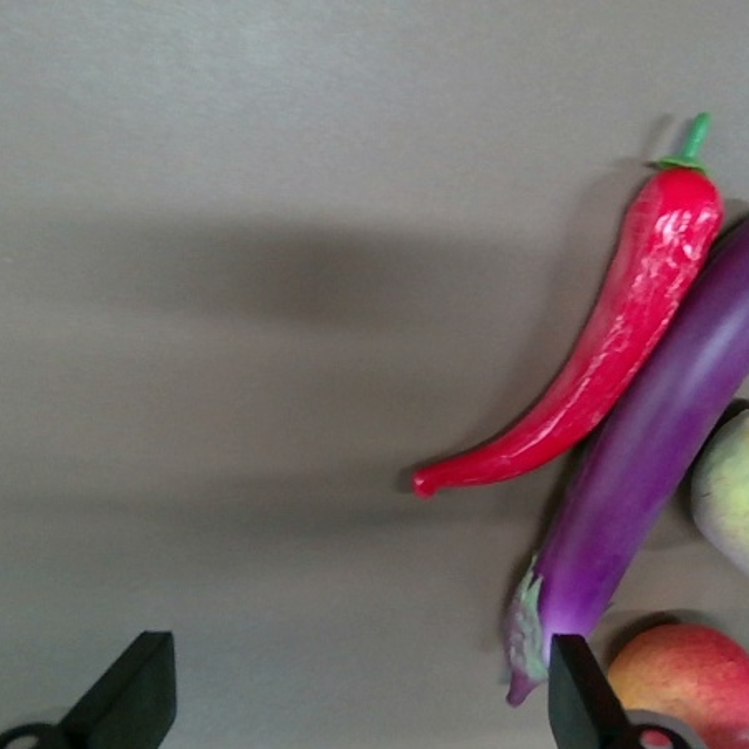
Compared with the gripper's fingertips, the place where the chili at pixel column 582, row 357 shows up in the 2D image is higher.
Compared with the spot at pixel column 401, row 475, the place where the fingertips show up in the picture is lower.
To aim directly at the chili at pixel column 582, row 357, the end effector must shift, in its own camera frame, up.
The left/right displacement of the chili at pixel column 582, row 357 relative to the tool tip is 7.8 centimeters right.
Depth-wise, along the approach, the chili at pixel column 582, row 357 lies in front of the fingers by 8.7 centimeters.
